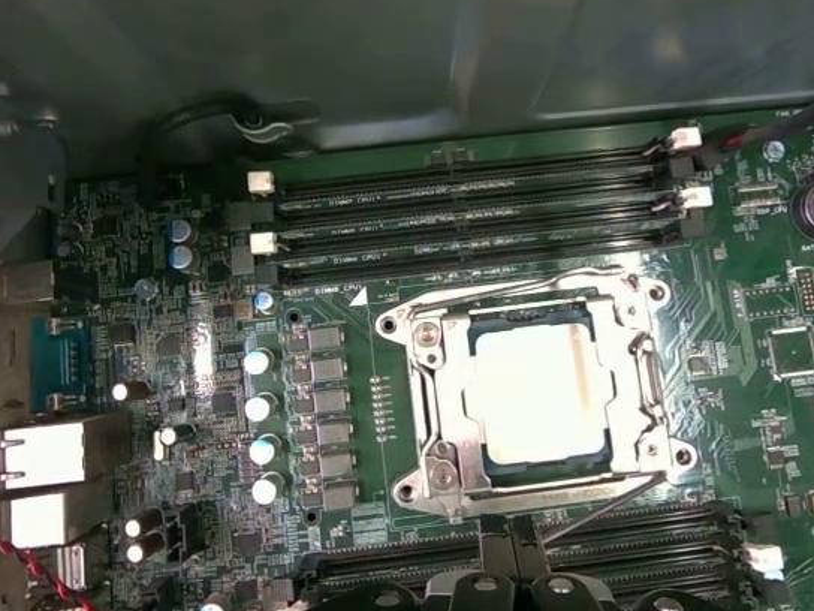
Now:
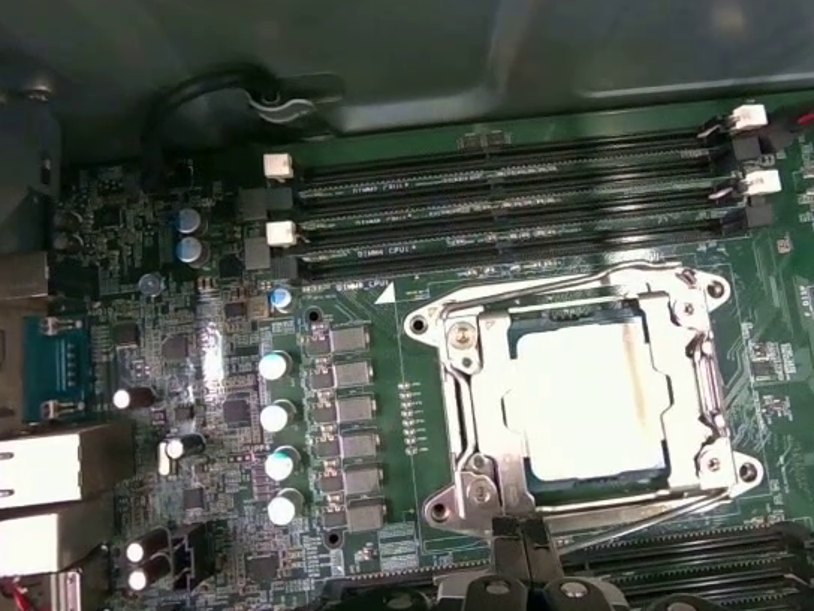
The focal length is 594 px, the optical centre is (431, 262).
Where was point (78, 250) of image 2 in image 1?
[79, 257]
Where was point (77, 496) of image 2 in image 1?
[80, 478]
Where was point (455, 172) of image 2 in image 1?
[422, 187]
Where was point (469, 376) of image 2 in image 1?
[433, 371]
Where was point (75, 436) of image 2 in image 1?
[79, 425]
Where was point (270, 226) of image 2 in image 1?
[253, 237]
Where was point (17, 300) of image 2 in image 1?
[25, 303]
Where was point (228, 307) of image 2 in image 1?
[216, 309]
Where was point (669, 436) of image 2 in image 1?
[612, 425]
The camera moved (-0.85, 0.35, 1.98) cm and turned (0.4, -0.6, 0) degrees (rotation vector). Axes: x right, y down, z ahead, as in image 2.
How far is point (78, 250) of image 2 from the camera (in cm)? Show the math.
Match in image 1: (79, 257)
Lens distortion: small
Corrected for the turn = (79, 257) rotated by (-0.4, 0.6, 0) degrees = (87, 261)
Disparity in y = 261 - 250 = 11 px
Pixels from centre = 261 - 262 = -1 px
Depth = (focal length * move down - pixels from centre * move ahead) / disparity = (594 * 0.35 - (-1) * 1.98) / 11 = (207.9 - (-1.98)) / 11 = 209.88 / 11 = 19.1 cm
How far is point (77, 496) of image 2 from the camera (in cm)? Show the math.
Match in image 1: (80, 478)
Lens distortion: small
Corrected for the turn = (80, 478) rotated by (-0.4, 0.6, 0) degrees = (87, 481)
Disparity in y = 481 - 496 = -15 px
Pixels from centre = 481 - 262 = 219 px
Depth = (focal length * move down - pixels from centre * move ahead) / disparity = (594 * 0.35 - 219 * 1.98) / (-15) = (207.9 - 433.62) / (-15) = -225.72 / (-15) = 15.0 cm
